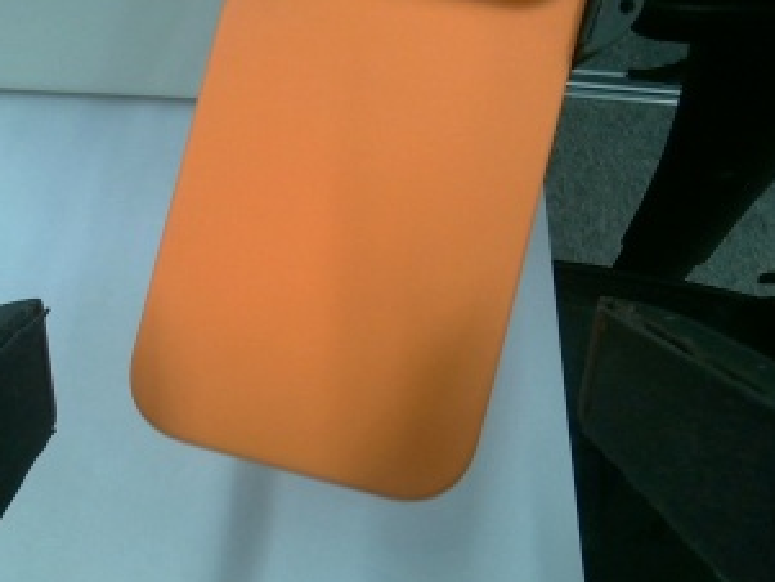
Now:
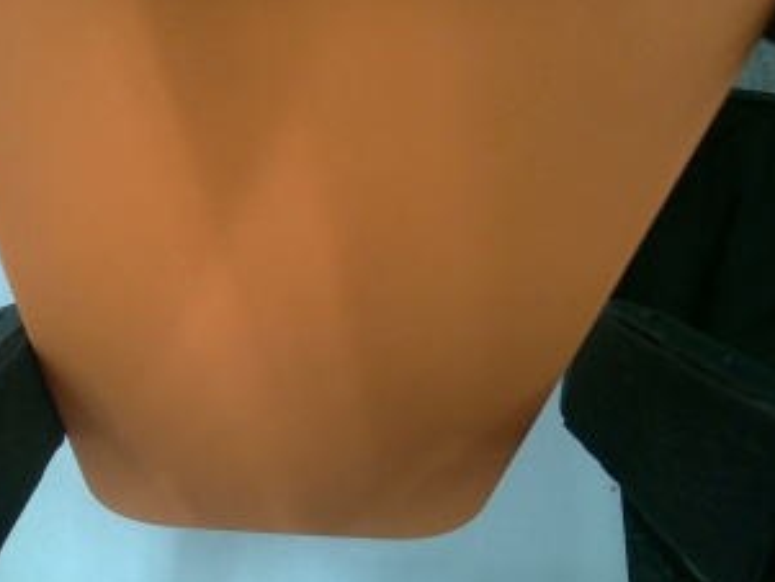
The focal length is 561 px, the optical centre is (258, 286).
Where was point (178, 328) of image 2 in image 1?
[248, 355]
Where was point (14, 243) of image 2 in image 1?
[160, 287]
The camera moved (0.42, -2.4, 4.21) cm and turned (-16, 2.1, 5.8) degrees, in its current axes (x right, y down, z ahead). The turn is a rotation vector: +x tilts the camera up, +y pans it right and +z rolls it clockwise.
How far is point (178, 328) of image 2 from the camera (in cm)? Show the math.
In image 1: (248, 355)
Lens distortion: small
Corrected for the turn = (248, 355) rotated by (16, -2.1, -5.8) degrees = (226, 199)
Shift in y = 199 − 328 = -129 px
Pixels from centre = 199 − 286 = -87 px
Depth = (focal length × move down − pixels from centre × move ahead) / shift = (561 × (-2.4) − (-87) × 4.21) / (-129) = (-1346.4 − (-366.27)) / (-129) = -980.13 / (-129) = 7.6 cm
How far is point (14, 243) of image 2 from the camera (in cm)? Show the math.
In image 1: (160, 287)
Lens distortion: small
Corrected for the turn = (160, 287) rotated by (16, -2.1, -5.8) degrees = (127, 138)
Shift in x = 127 − 14 = 113 px
Pixels from centre = 127 − 258 = -131 px
Depth = (focal length × move right − pixels from centre × move ahead) / shift = (561 × 0.42 − (-131) × 4.21) / 113 = (235.62 − (-551.51)) / 113 = 787.13 / 113 = 7.0 cm
